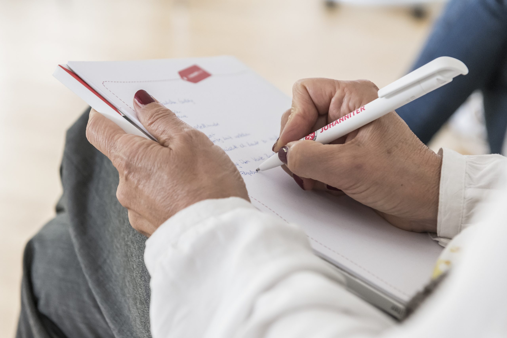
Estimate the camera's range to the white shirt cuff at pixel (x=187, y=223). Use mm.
265 mm.
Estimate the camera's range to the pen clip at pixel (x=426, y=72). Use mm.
295 mm.
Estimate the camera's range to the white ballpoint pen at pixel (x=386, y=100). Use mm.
324 mm.
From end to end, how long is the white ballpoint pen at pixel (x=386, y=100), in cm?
14.3 cm.
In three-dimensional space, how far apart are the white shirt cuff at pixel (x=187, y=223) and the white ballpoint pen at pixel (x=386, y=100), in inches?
5.9 in.
